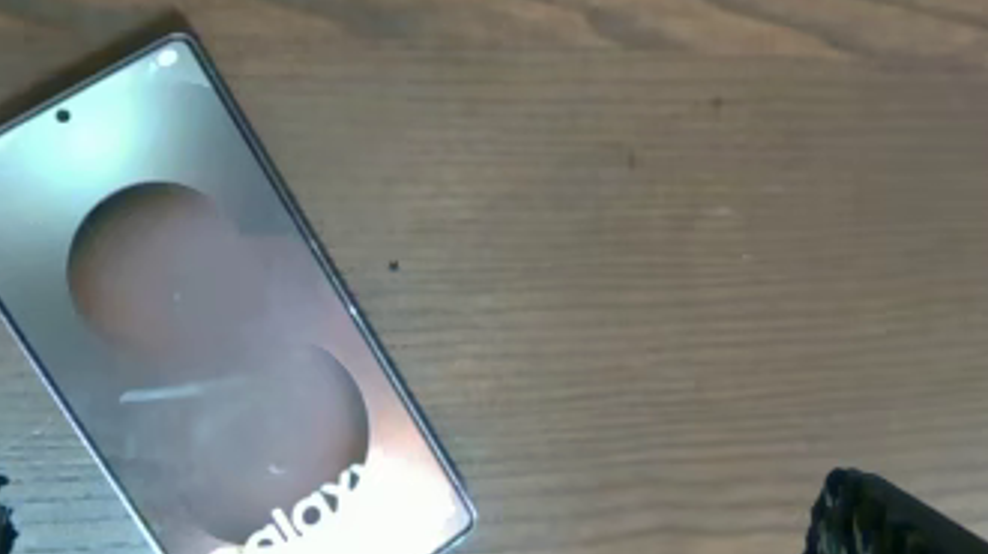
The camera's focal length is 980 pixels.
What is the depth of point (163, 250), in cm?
25.9
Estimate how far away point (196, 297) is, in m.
0.26
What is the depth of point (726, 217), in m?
0.33
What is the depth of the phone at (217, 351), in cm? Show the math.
Actual size ≈ 7.9 cm
Edge pixels: (80, 433), (340, 278)
Size in the image = √((340 - 80)² + (433 - 278)²) = 303 px
Distance = focal length × actual size / size in the image = 980 × 7.9 / 303 = 25.6 cm
